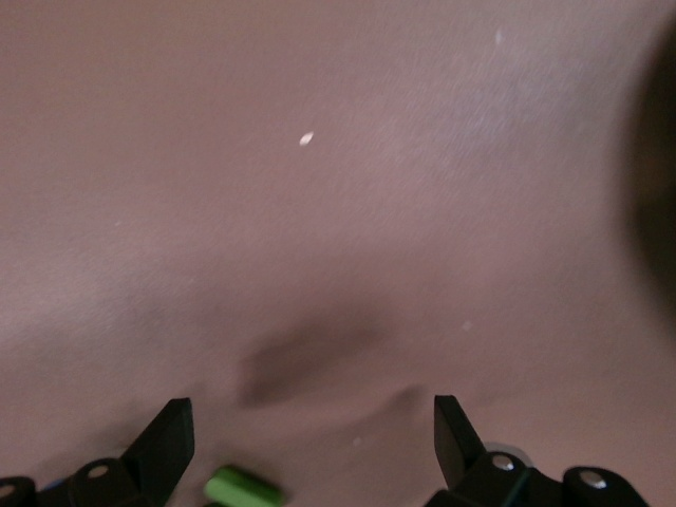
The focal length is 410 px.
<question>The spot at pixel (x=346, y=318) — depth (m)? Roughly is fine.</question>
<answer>0.16 m</answer>
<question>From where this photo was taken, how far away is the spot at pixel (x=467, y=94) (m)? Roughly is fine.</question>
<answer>0.16 m</answer>
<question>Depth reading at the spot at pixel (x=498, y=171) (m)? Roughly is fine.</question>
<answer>0.16 m</answer>
